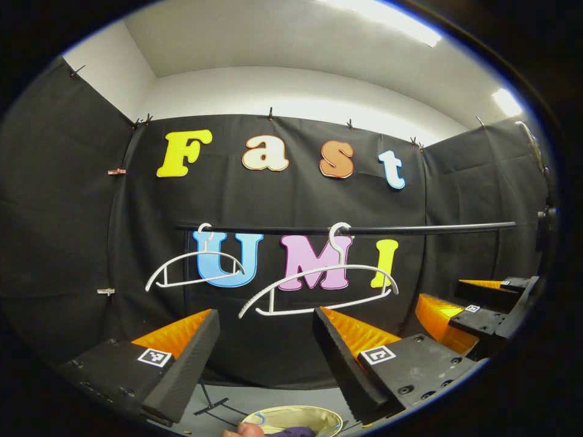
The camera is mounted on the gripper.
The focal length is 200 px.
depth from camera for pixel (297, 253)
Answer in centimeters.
82.0
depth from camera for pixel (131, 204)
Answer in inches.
31.1
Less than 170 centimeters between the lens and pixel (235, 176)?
yes
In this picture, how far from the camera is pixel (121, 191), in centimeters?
77.0
